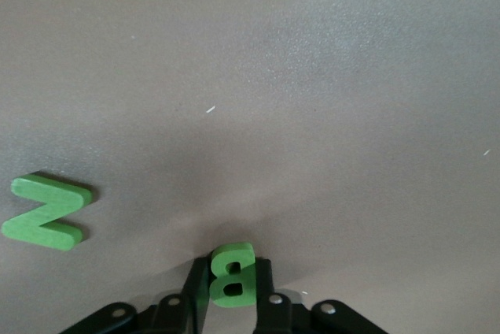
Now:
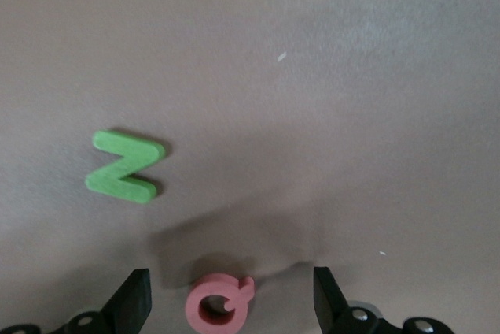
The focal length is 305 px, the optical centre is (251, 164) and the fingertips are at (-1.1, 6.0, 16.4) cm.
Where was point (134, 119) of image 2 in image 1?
[59, 163]
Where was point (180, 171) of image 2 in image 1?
[108, 216]
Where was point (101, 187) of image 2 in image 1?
[19, 234]
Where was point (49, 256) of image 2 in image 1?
out of view
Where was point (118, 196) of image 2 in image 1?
[38, 243]
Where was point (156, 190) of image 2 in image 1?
[82, 235]
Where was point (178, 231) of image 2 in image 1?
[105, 275]
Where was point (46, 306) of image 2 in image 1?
out of view
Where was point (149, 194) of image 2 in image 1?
[73, 241]
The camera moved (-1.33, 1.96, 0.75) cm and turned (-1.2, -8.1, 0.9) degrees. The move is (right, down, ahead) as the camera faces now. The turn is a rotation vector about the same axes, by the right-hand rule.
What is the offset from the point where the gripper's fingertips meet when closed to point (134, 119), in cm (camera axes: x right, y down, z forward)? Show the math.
Match in image 1: (59, 163)
Lens distortion: small
Corrected for the turn = (59, 163) rotated by (1.2, 8.1, -0.9) degrees = (115, 159)
Shift in y = 159 − 119 = 40 px
Pixels from centre = 159 − 164 = -5 px
Depth = (focal length × move down − pixels from centre × move ahead) / shift = (305 × 1.96 − (-5) × 0.75) / 40 = (597.8 − (-3.75)) / 40 = 601.55 / 40 = 15.0 cm
Right of the camera = (x − centre x) × depth / focal length = (134 − 251) × 15.0 / 305 = -5.8 cm
Down from the camera = (y − centre y) × depth / focal length = (119 − 164) × 15.0 / 305 = -2.2 cm
Offset = (right, down, depth) − fingertips = (-5.8, -2.2, 15.0) − (-1.1, 6.0, 16.4) = (-4.7, -8.2, -1.4) cm
Between the fingers? no
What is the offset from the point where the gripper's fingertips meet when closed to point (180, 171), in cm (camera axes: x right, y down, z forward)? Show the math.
Match in image 1: (108, 216)
Lens distortion: small
Corrected for the turn = (108, 216) rotated by (1.2, 8.1, -0.9) degrees = (159, 209)
Shift in y = 209 − 171 = 38 px
Pixels from centre = 209 − 164 = 45 px
Depth = (focal length × move down − pixels from centre × move ahead) / shift = (305 × 1.96 − 45 × 0.75) / 38 = (597.8 − 33.75) / 38 = 564.05 / 38 = 14.8 cm
Right of the camera = (x − centre x) × depth / focal length = (180 − 251) × 14.8 / 305 = -3.4 cm
Down from the camera = (y − centre y) × depth / focal length = (171 − 164) × 14.8 / 305 = 0.3 cm
Offset = (right, down, depth) − fingertips = (-3.4, 0.3, 14.8) − (-1.1, 6.0, 16.4) = (-2.3, -5.7, -1.6) cm
Between the fingers? no
